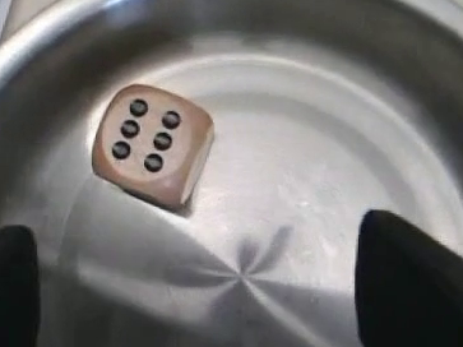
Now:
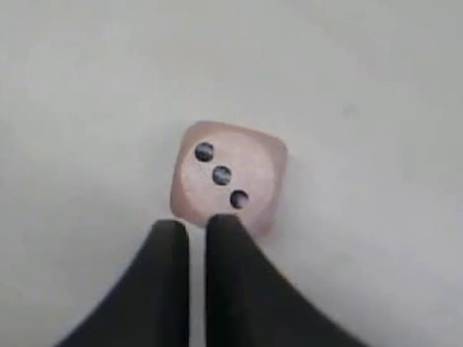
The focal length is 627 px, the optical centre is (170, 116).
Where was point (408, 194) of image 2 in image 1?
out of view
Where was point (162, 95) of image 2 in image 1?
out of view
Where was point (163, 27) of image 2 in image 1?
out of view
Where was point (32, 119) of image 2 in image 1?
out of view
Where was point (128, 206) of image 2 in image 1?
out of view
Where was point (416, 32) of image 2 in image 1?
out of view
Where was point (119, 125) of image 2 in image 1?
out of view
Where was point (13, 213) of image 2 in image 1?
out of view
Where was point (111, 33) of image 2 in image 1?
out of view
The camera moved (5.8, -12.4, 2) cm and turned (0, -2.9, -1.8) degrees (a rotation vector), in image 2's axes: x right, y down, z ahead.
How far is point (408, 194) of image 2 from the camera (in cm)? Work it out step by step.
In image 1: out of view, so can't triangulate
Estimated depth ≈ 19.4 cm
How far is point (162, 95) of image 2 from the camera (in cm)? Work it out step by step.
In image 1: out of view, so can't triangulate
Estimated depth ≈ 20.7 cm
